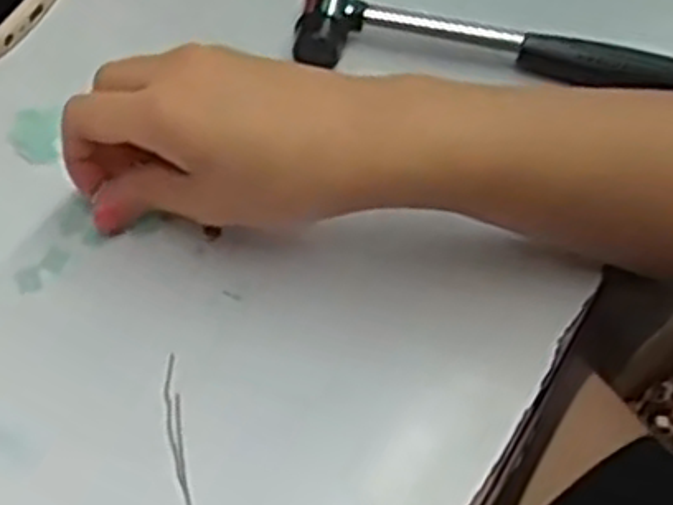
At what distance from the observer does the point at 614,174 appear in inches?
16.04

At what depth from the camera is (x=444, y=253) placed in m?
0.452

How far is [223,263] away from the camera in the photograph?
1.455 feet

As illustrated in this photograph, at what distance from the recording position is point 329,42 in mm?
499

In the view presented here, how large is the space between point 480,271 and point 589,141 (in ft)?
0.263

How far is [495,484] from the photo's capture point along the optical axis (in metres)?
0.394

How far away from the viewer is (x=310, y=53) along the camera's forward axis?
0.498 metres

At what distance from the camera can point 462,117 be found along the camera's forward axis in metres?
0.394

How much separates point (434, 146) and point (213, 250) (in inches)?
4.22

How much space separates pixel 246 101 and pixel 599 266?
0.163 meters

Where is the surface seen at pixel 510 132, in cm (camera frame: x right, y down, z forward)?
(6.2, -4.3, 39.6)

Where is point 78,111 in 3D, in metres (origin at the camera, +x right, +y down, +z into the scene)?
(-0.099, -0.055, 0.404)

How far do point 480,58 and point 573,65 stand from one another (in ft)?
0.141

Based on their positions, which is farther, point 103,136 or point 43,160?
point 43,160

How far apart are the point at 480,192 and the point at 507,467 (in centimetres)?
10.2

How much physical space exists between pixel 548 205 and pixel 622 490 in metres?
0.185

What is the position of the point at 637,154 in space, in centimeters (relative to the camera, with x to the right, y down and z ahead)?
(10.9, -3.6, 40.6)

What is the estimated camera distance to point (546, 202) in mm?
411

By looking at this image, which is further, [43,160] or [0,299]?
[43,160]

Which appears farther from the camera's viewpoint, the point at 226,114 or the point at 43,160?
the point at 43,160

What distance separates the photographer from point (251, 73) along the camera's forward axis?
0.398m
